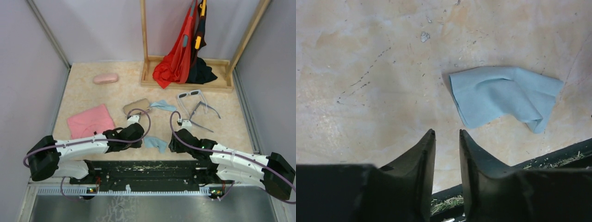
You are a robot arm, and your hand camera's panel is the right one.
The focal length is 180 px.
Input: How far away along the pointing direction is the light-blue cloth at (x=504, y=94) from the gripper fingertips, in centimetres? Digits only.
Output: 5.3
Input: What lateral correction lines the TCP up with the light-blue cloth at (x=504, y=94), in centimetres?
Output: 5.9 right
